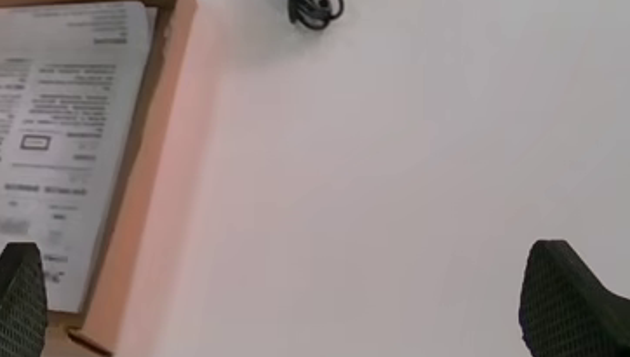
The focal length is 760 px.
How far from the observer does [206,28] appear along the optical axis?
0.48 meters

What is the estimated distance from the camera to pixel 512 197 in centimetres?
41.1

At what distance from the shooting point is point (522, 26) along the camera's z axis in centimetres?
44.9

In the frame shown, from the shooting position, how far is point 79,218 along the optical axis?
1.435ft

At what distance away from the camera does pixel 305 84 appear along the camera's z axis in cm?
45.5

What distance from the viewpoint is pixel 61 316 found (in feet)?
1.36

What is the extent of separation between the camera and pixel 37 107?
473 millimetres

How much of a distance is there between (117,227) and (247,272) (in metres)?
0.07

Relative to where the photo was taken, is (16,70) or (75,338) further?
(16,70)

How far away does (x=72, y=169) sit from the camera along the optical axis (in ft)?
1.48

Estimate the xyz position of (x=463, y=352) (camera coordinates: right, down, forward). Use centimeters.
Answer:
(7.3, 8.7, 38.3)

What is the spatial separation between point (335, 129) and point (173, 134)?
0.320 feet

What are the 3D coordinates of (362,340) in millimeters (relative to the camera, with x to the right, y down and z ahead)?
(24, 84, 392)

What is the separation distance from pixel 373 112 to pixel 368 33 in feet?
0.17

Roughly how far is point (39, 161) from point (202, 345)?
0.524 ft

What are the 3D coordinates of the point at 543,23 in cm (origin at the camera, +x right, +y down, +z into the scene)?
(12.8, -8.7, 44.8)

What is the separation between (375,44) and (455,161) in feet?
0.29

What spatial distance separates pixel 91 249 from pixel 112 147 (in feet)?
0.22

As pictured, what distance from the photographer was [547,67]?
43.7 cm

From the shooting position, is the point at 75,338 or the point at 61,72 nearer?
the point at 75,338
